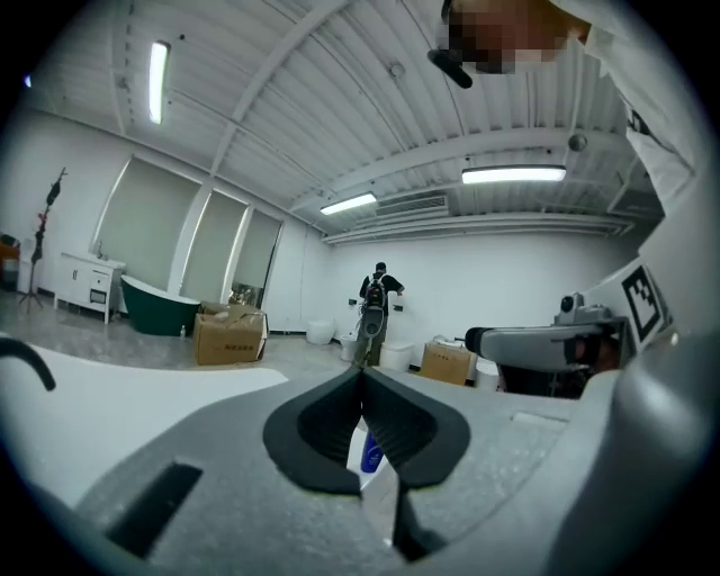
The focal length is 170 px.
Query: At what distance from the camera does the point at x=214, y=333 appear?
(A) 0.73 m
(B) 0.34 m
(C) 1.55 m
Result: (C)
Query: Is the point at x=278, y=266 in front of the point at x=393, y=195, as seen from the camera?
(A) Yes
(B) No
Result: (B)
Query: What's the 3D distance the point at x=252, y=316 to the point at x=278, y=266?
(A) 2.01 m
(B) 4.30 m
Result: (A)
Query: How far away from the viewer does the point at x=252, y=316 sit?
(A) 1.01 m
(B) 7.33 m
(C) 1.96 m
(D) 3.79 m
Result: (C)
Query: Quick one: depth of the point at x=414, y=289?
(A) 5.18 m
(B) 3.18 m
Result: (B)
Query: please estimate depth for the point at x=380, y=216
(A) 1.31 m
(B) 2.00 m
(C) 3.07 m
Result: (C)
Query: Find the depth of the point at x=205, y=307.
(A) 3.49 m
(B) 2.07 m
Result: (B)
Query: Work out how far the point at x=214, y=333 is from the point at x=205, y=307.
(A) 1.89 m
(B) 0.44 m
(C) 0.91 m
(D) 0.21 m
Result: (C)
